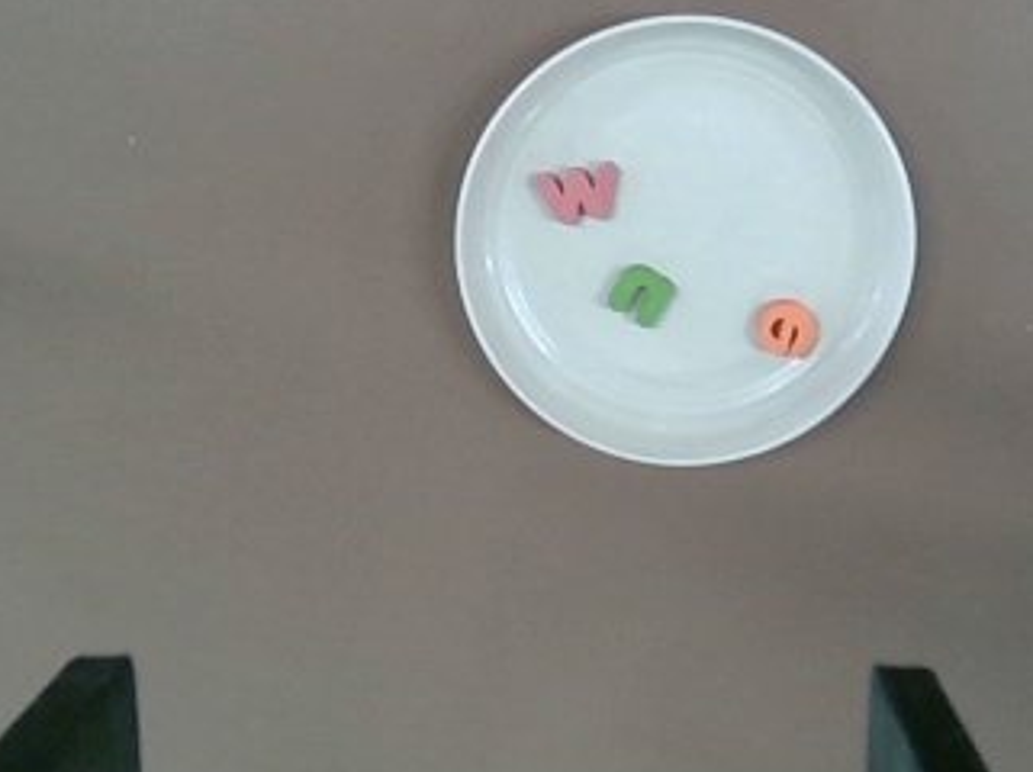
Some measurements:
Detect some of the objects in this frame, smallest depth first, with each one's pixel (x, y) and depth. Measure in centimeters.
1. white plate: [757, 172], 54.7 cm
2. pink letter: [571, 194], 54.9 cm
3. orange letter: [783, 326], 55.8 cm

